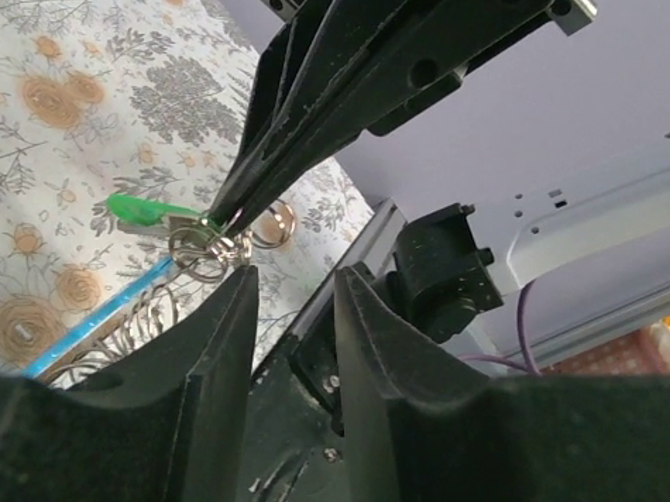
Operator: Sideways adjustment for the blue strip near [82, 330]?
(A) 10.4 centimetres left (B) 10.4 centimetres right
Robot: A
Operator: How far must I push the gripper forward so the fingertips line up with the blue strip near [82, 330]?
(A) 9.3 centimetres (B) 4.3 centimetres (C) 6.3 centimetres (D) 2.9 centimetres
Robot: B
